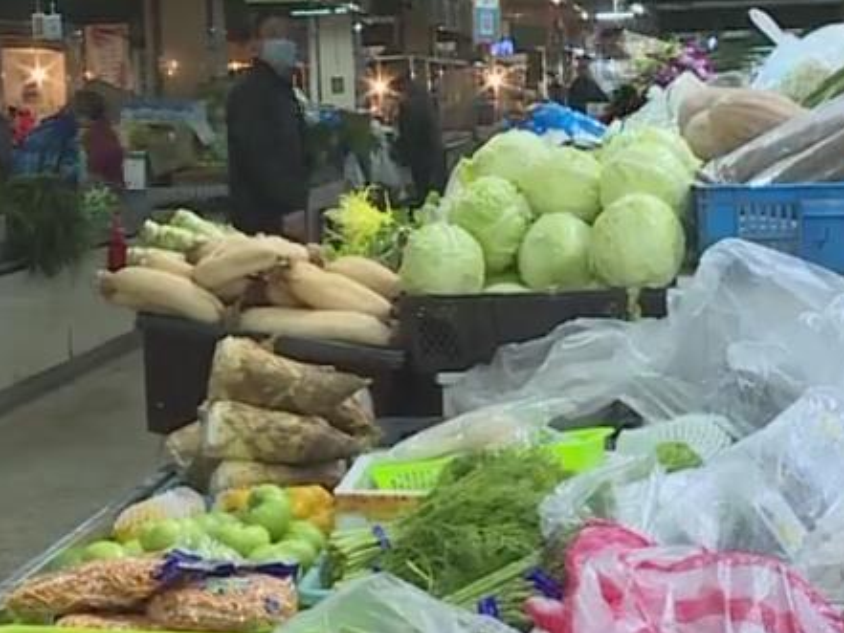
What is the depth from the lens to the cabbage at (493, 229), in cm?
369.3
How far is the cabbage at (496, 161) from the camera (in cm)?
382.4
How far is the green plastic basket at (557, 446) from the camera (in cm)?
285.0
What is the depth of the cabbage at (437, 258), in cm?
359.8
